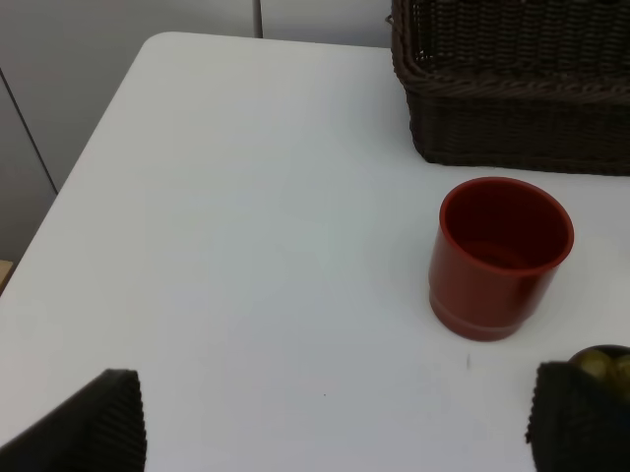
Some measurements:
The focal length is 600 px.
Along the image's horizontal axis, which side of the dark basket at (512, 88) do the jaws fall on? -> left
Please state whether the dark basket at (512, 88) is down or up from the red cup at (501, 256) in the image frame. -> up
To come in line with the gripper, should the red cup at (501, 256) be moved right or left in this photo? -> left
